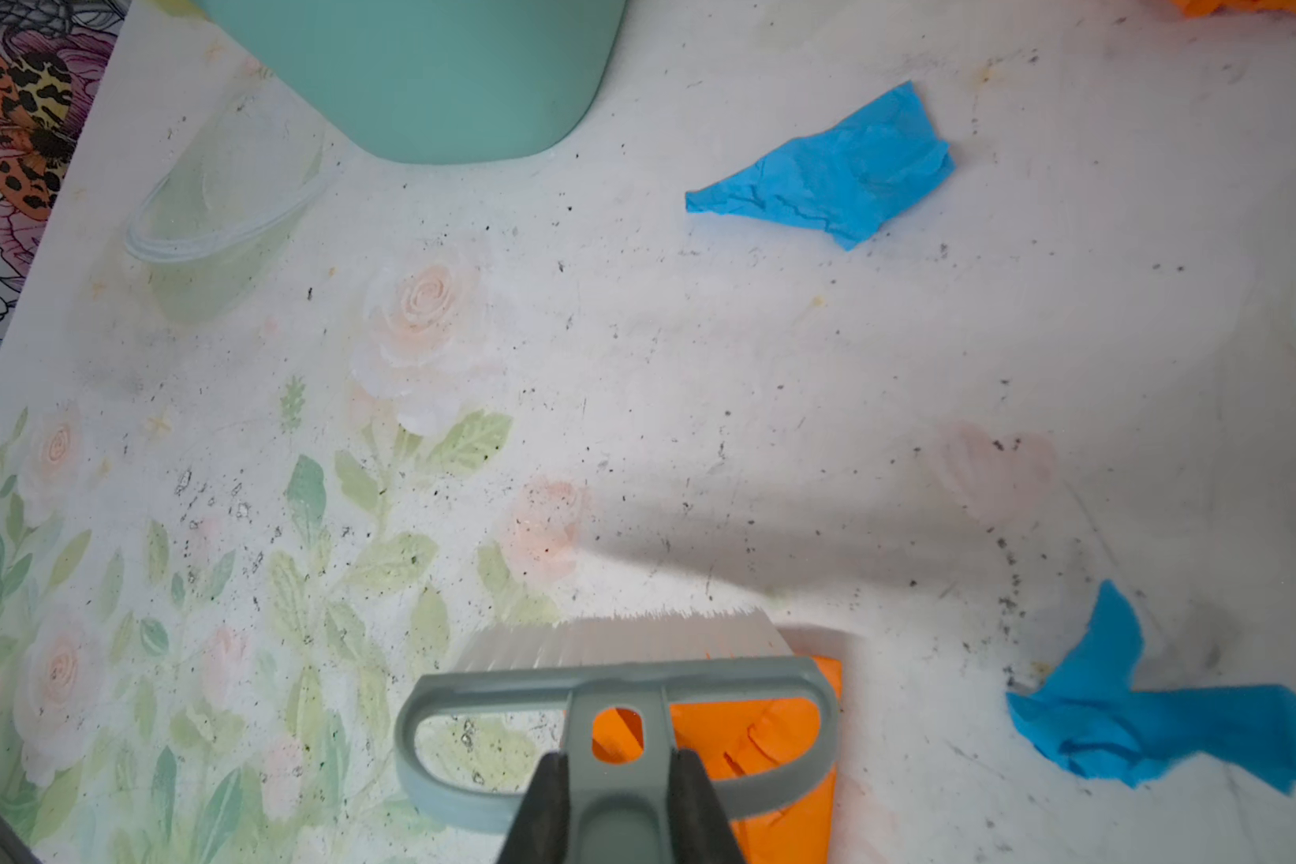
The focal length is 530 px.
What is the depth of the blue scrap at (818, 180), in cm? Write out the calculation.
Physical span: about 5.0 cm
Edge pixels: (797, 138), (853, 247)
Span in the image = sqrt((853 - 797)^2 + (247 - 138)^2) = 123 px
Distance = focal length * physical span / span in the image = 530 * 5.0 / 123 = 21.5 cm
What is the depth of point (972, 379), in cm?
18.9
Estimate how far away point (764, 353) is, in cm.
22.0
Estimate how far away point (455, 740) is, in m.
0.242
